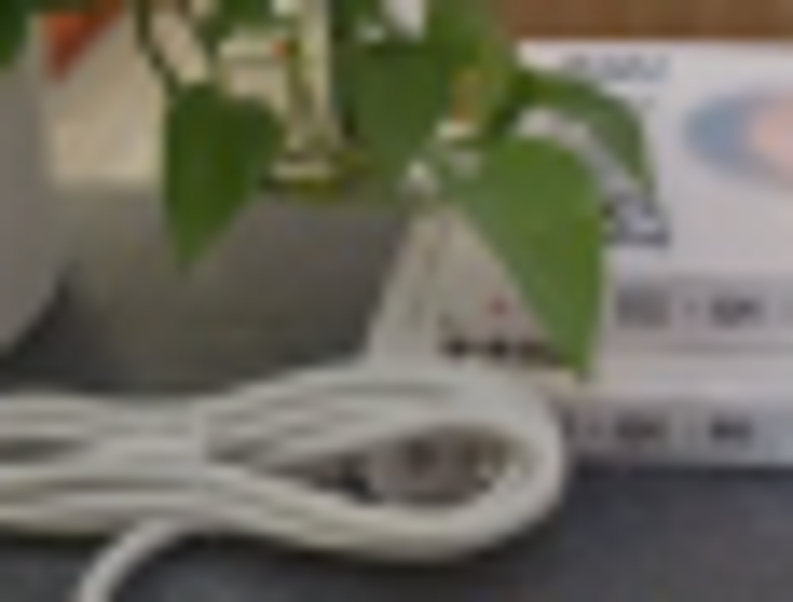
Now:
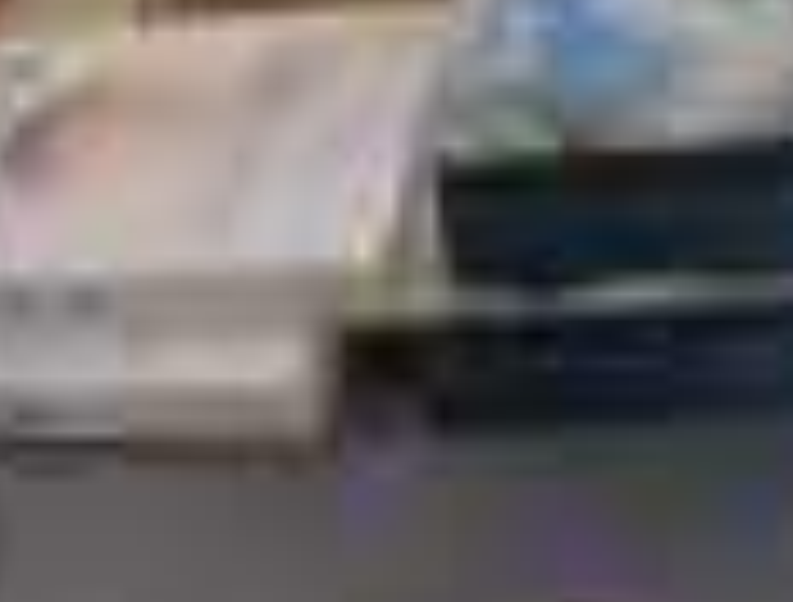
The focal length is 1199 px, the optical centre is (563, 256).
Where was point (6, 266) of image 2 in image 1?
out of view
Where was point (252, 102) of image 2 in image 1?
out of view
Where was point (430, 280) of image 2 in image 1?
out of view
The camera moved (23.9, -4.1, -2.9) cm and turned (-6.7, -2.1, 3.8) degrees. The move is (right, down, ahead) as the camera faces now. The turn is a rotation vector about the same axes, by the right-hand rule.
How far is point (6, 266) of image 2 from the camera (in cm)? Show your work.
Match in image 1: out of view, so can't triangulate
Depth by eye: about 32.6 cm
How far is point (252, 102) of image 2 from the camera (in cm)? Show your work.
Match in image 1: out of view, so can't triangulate
Depth by eye: about 38.0 cm
